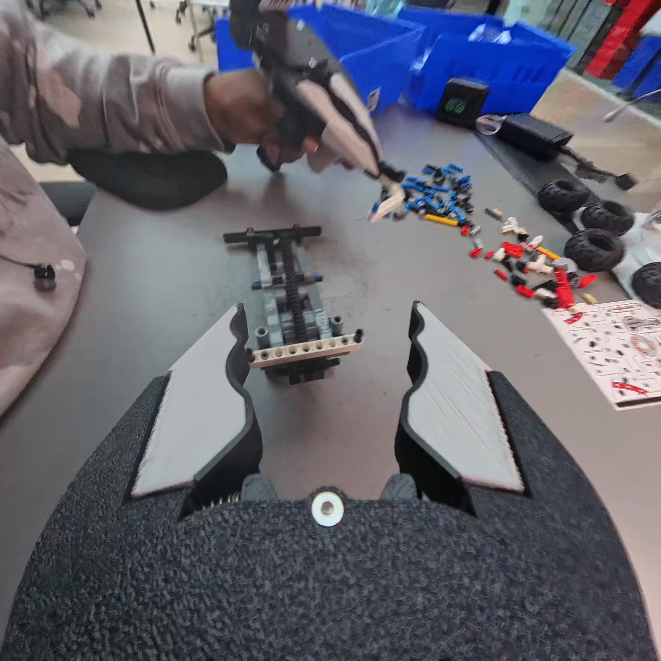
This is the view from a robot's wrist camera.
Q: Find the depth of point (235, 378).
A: 0.094 metres
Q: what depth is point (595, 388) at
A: 0.238 metres
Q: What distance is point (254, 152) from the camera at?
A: 0.405 metres
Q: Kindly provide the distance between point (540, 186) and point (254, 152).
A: 0.435 metres
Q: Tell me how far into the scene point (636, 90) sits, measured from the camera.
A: 3.127 metres
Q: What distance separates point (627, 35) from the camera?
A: 3.169 metres
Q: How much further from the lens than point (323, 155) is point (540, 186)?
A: 0.146 metres
